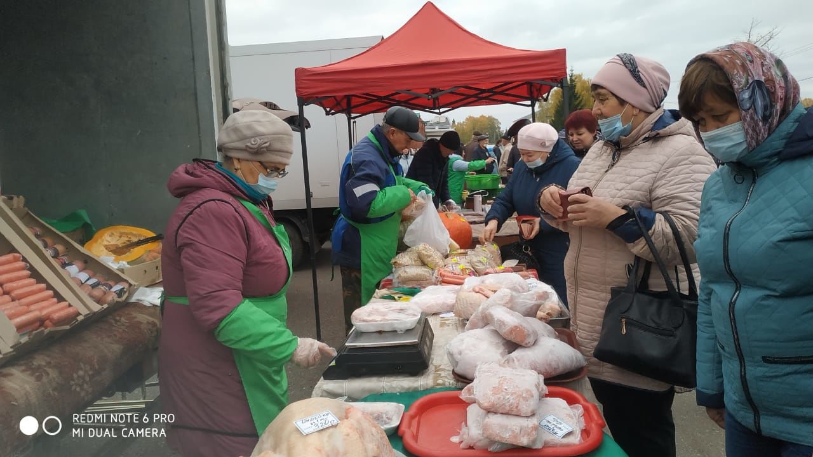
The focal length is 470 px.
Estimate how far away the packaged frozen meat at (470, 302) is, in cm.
236.7
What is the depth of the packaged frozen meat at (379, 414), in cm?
148.7
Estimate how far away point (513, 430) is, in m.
1.26
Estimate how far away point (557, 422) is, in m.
1.36
